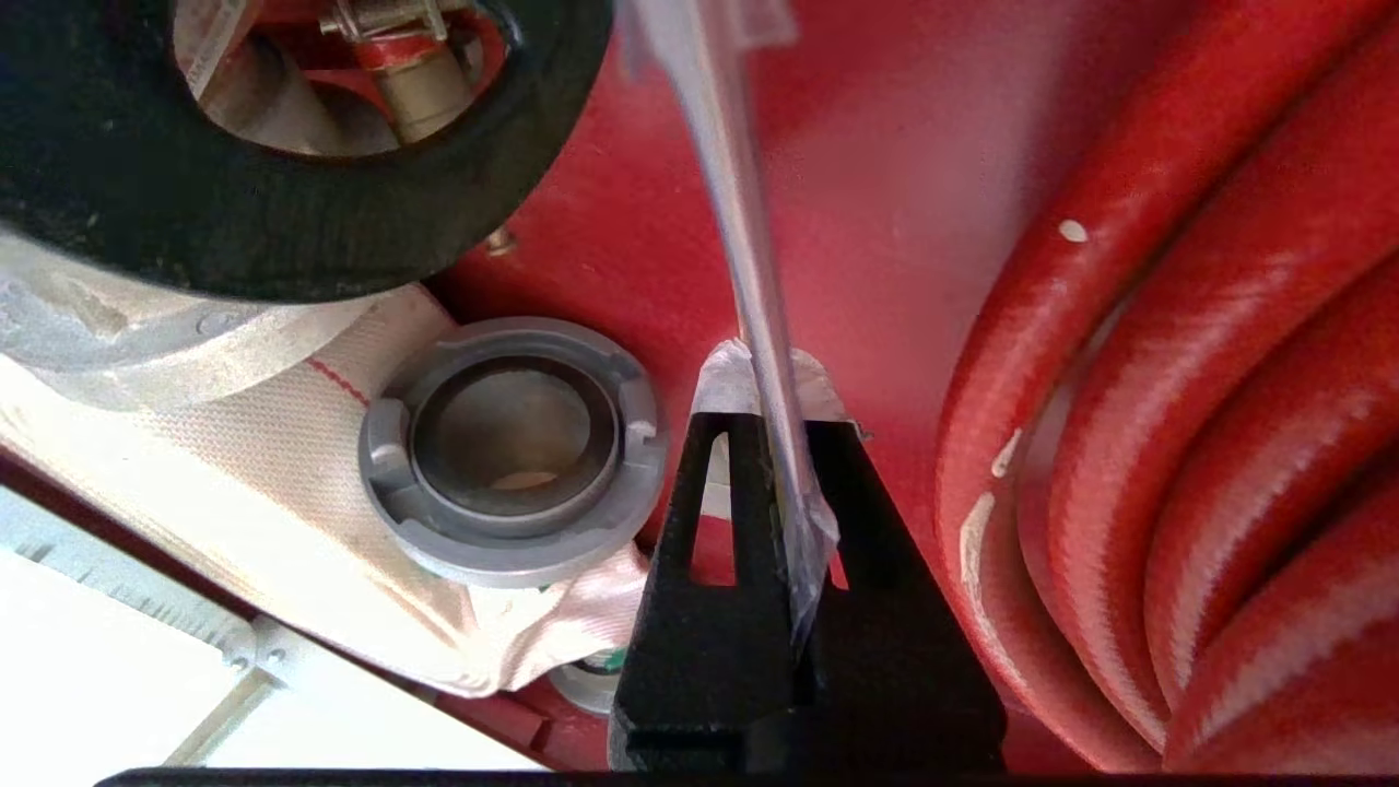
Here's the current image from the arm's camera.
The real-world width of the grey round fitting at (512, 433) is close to 10.2 centimeters.
